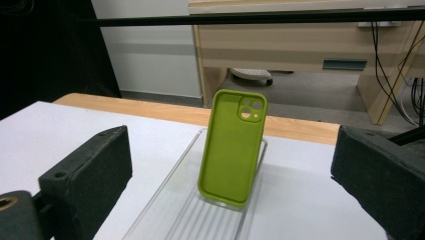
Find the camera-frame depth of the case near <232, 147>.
~30.3 centimeters.
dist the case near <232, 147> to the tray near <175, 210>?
~11.7 centimeters.
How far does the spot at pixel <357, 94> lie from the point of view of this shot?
~171.0 centimeters.
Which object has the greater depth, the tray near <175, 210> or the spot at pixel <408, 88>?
The spot at pixel <408, 88>.
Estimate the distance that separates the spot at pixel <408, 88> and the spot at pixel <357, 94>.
~33.2 centimeters.
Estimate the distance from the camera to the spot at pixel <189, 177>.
~34.5 centimeters.
